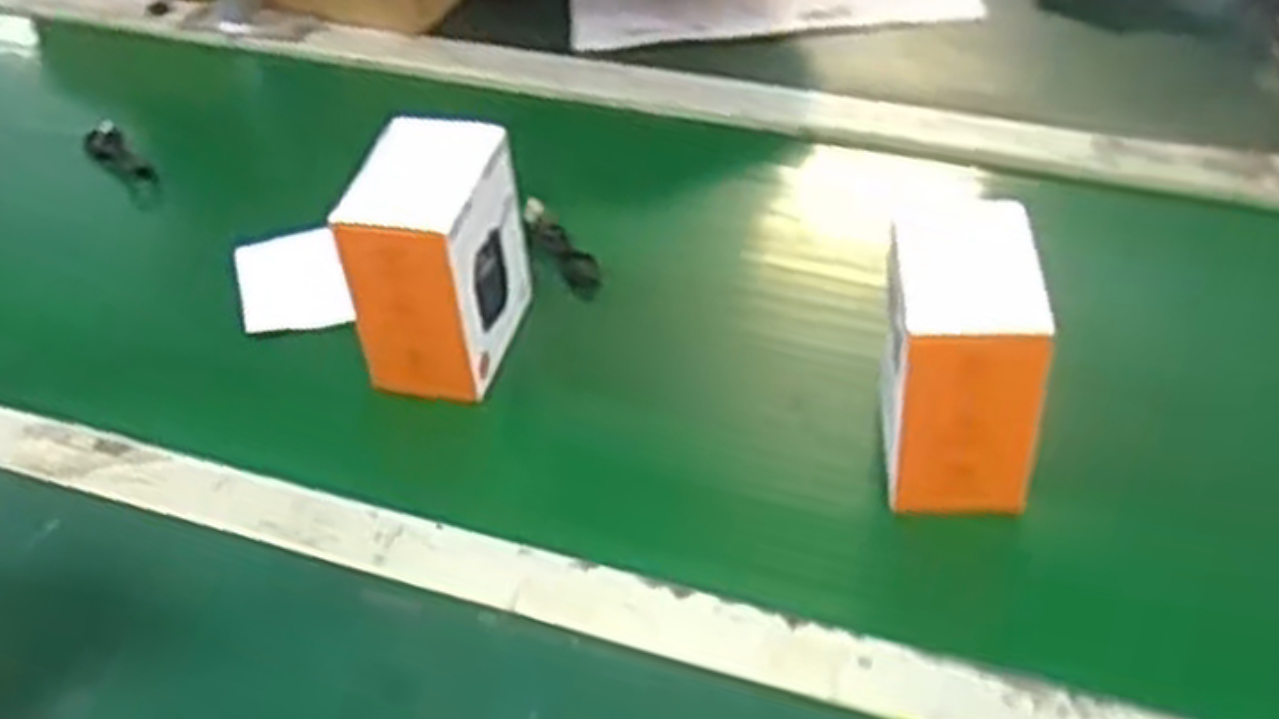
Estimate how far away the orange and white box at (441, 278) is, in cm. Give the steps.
Opposite edges: (407, 117), (456, 403)
True span ~ 15.7 cm
Span in pixels = sqrt((456 - 407)**2 + (403 - 117)**2) = 290 px
Focal length ~ 1360 px
Distance = focal length * true span / span in pixels = 1360 * 15.7 / 290 = 73.6 cm
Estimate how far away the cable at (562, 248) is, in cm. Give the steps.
Opposite edges: (522, 210), (598, 290)
True span ~ 6.8 cm
Span in pixels = sqrt((598 - 522)**2 + (290 - 210)**2) = 110 px
Distance = focal length * true span / span in pixels = 1360 * 6.8 / 110 = 84.1 cm
